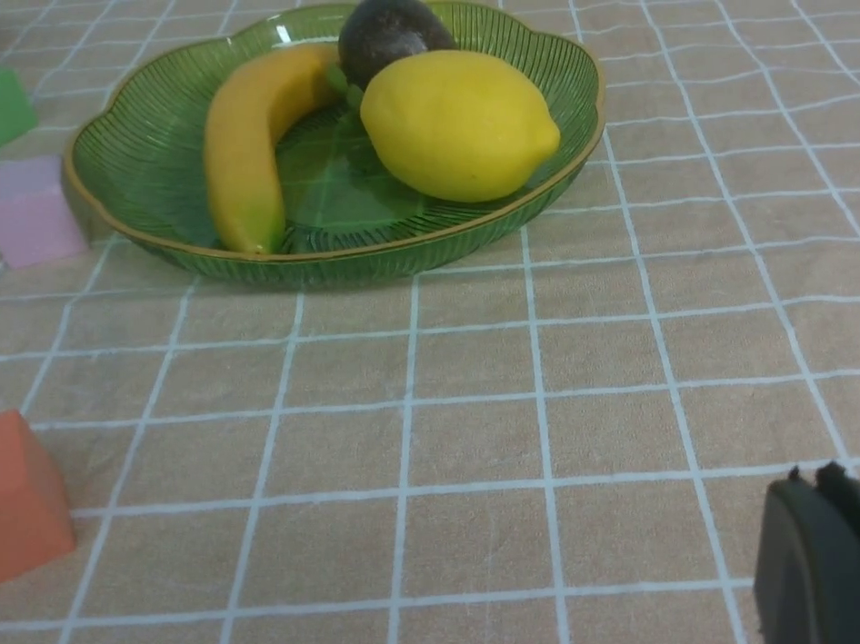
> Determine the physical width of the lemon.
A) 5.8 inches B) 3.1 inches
B)
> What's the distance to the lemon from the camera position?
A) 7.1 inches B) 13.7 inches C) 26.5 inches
B)
